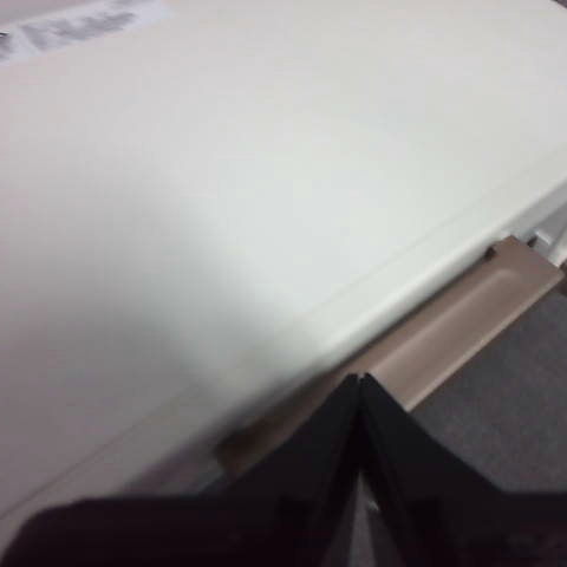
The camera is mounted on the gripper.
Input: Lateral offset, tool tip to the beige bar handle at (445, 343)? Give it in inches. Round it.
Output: About 1 in right, I think.
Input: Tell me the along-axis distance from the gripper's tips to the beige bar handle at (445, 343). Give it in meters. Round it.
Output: 0.05 m more.
